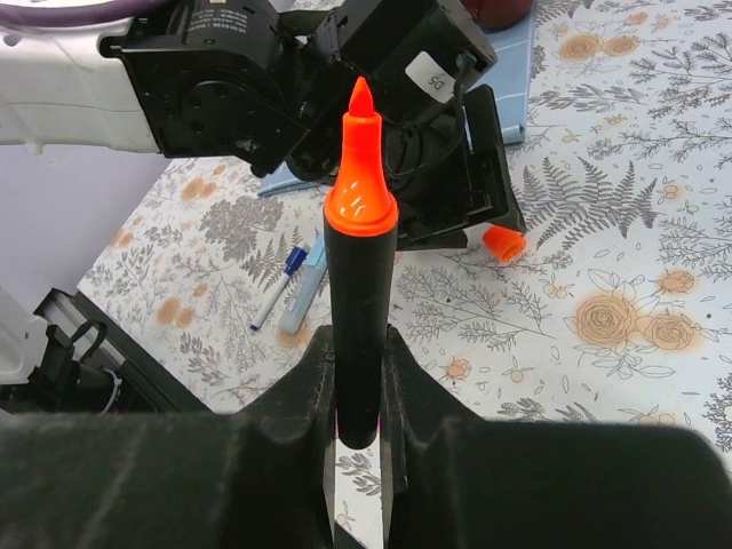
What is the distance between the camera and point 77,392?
1.623 ft

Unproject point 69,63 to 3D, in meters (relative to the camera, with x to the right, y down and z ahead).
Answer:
(-0.127, -0.092, 0.189)

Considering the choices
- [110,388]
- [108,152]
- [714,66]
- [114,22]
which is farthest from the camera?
[108,152]

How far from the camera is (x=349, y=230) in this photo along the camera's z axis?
0.304 feet

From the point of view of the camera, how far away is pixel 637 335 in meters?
0.32

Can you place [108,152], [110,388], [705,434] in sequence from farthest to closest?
[108,152] → [110,388] → [705,434]

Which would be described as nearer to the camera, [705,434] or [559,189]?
[705,434]

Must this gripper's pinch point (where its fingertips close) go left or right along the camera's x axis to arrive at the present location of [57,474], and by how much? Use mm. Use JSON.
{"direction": "left", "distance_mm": 21}

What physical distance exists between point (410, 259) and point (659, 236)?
8.24 inches

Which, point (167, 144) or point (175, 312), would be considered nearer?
point (167, 144)

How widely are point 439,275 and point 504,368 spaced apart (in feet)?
0.35

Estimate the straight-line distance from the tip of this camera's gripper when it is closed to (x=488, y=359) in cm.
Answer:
23.7

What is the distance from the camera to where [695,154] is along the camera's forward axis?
1.182 ft

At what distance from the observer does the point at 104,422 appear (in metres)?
0.04

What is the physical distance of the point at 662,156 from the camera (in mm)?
373

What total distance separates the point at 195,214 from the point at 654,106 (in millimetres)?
582

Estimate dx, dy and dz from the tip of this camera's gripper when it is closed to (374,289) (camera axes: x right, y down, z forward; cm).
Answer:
(0.3, -1.7, -4.6)

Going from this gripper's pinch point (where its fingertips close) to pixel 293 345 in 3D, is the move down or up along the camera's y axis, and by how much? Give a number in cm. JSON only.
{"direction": "down", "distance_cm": 4.9}

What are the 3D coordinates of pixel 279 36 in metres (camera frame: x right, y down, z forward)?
(-0.043, -0.122, 0.223)

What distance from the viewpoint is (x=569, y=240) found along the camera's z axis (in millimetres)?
376

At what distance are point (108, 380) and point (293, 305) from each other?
26.1 cm

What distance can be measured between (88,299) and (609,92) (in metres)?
0.75

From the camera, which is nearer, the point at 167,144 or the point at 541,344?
the point at 167,144

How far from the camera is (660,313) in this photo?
0.32 m

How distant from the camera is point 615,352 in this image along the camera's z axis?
31.9 centimetres

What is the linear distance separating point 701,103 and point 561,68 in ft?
0.47

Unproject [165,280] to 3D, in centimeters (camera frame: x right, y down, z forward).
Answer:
(-27.9, 0.2, 62.0)
